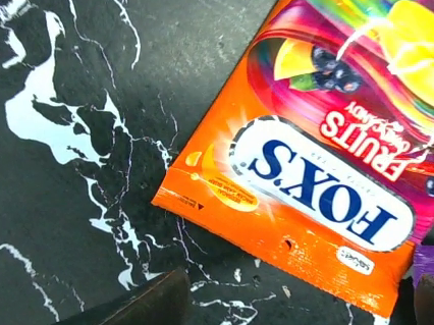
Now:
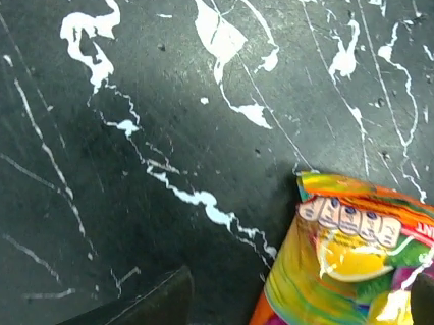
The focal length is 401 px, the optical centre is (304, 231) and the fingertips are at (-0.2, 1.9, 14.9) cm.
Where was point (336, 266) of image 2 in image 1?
out of view
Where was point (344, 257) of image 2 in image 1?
out of view
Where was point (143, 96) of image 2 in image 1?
out of view
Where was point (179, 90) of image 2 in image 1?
out of view
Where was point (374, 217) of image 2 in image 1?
out of view
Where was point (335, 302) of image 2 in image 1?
out of view
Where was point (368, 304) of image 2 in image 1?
[392, 2]
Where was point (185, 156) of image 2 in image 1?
out of view
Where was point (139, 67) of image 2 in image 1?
out of view
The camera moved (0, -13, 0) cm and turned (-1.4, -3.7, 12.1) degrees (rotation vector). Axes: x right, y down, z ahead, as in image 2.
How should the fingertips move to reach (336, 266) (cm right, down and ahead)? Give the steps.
Same point in image 1: out of view, so can't triangulate
Estimated depth ≈ 14.9 cm
Right of the camera = (x - centre x) * depth / focal length = (336 - 304) * 14.9 / 401 = 1.2 cm
Down from the camera = (y - centre y) * depth / focal length = (266 - 231) * 14.9 / 401 = 1.3 cm
From the fingertips = (right, down, depth) - fingertips = (1.2, 1.3, 14.9) - (-0.2, 1.9, 14.9) = (1.4, -0.6, 0.0) cm
Is that point where the fingertips would close? yes
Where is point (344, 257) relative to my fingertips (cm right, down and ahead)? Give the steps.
Same point in image 1: out of view, so can't triangulate
Estimated depth ≈ 14.9 cm
Right of the camera = (x - centre x) * depth / focal length = (344 - 304) * 14.9 / 401 = 1.5 cm
Down from the camera = (y - centre y) * depth / focal length = (257 - 231) * 14.9 / 401 = 1.0 cm
From the fingertips = (right, down, depth) - fingertips = (1.5, 1.0, 14.9) - (-0.2, 1.9, 14.9) = (1.7, -0.9, 0.0) cm
Is that point where the fingertips would close? maybe
